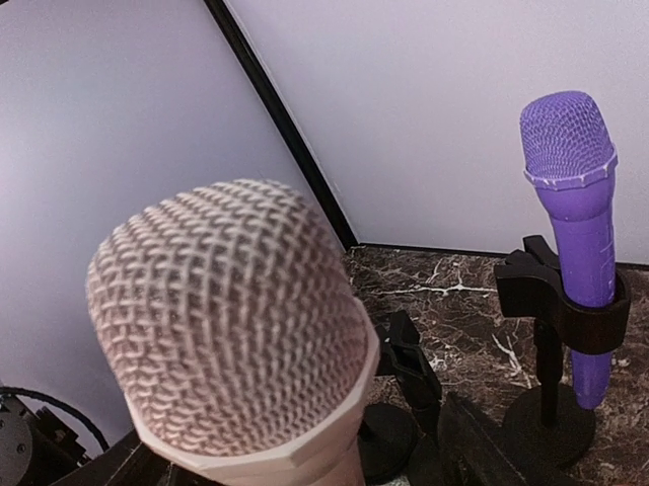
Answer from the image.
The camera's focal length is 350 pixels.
how far to the black stand located at (x=546, y=419) from the fingertips
Answer in centimeters. Leave out the unit.
31.8
How big is the sideways gap from the hand to the microphone located at (x=571, y=156), and which way? Answer in centimeters. Leave out the unit. Count left as positive.
-10.7
Question for the scene: gripper goes 10 centimetres ahead in its facing direction — is the microphone located at (x=571, y=156) still beyond it? Return a boolean.
false
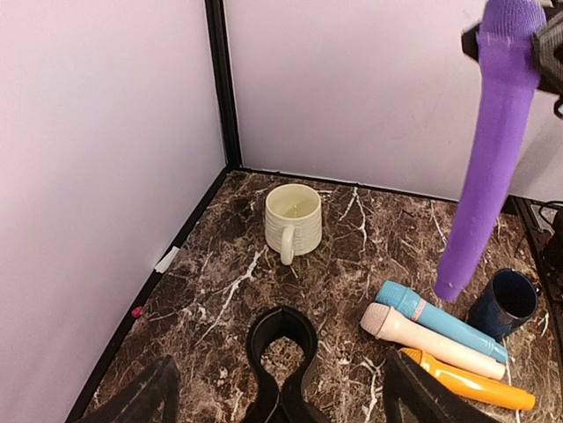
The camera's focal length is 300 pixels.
how far to the purple microphone from the fingertips
Answer in centimeters. Leave out the unit.
18.5
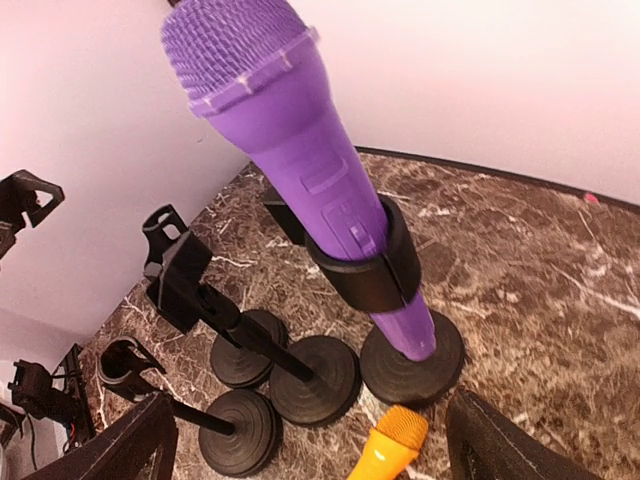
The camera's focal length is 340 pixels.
how far to the microphone located at (x=394, y=444) from the fingertips
Answer in centimeters. Leave out the unit.
19.9
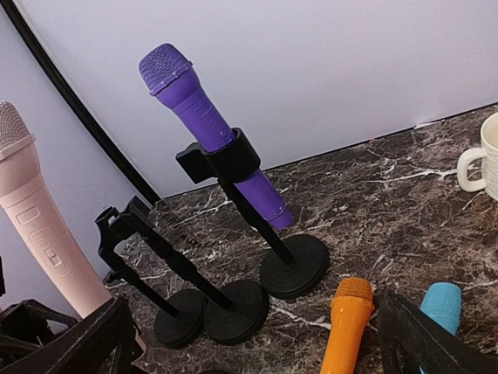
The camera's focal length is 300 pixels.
how far to the pink microphone from the fingertips
Answer in centimeters. Leave out the unit.
15.8
